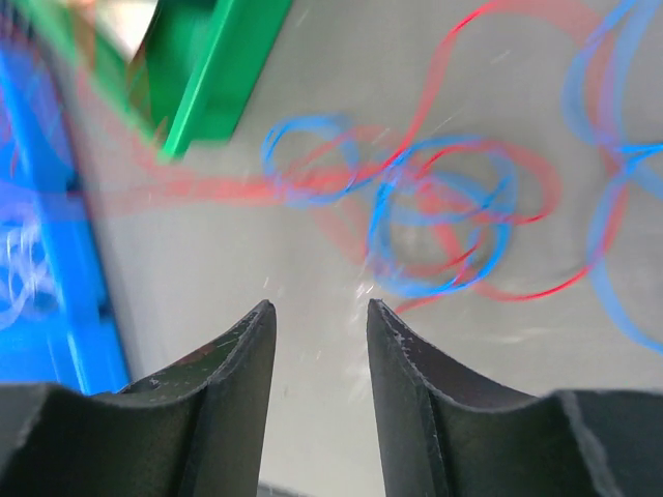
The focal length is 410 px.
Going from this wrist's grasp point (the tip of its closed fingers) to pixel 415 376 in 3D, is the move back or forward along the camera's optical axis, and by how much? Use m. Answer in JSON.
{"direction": "back", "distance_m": 0.069}

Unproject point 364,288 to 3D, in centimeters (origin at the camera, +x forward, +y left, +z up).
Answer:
(28.4, -2.3, -2.5)

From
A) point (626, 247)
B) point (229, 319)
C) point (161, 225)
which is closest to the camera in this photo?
point (626, 247)

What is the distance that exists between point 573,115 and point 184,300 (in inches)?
13.99

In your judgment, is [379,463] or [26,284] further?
[26,284]

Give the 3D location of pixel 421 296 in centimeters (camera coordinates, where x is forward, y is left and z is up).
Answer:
(26.1, -5.8, -2.9)

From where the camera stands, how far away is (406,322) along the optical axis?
0.886 feet

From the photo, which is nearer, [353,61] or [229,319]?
[353,61]

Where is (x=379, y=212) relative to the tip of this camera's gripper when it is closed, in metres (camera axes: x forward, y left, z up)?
(0.119, -0.036, 0.046)

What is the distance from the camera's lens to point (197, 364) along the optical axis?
8.7cm

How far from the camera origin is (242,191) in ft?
1.100

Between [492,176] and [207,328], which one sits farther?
[207,328]

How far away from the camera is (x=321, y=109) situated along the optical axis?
0.281 metres

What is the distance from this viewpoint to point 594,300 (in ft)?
0.681

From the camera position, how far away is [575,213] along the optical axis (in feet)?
0.676

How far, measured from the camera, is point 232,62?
27.0 cm

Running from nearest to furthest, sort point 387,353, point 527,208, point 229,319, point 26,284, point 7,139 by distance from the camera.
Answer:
point 387,353, point 527,208, point 229,319, point 7,139, point 26,284

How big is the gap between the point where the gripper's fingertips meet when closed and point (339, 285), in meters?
0.147

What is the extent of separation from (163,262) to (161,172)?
0.300 ft

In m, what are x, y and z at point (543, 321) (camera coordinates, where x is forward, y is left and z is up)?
(0.222, -0.117, -0.038)

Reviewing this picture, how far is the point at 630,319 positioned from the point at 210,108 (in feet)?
0.928

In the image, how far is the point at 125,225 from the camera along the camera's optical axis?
1.455ft

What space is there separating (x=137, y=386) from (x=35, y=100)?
0.518 meters

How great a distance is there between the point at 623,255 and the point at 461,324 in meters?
0.093

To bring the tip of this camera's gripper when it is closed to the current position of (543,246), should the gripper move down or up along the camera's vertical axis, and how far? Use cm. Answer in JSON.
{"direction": "up", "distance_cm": 2.3}

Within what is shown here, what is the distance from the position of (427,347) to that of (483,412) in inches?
2.29

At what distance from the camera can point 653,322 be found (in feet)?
0.639
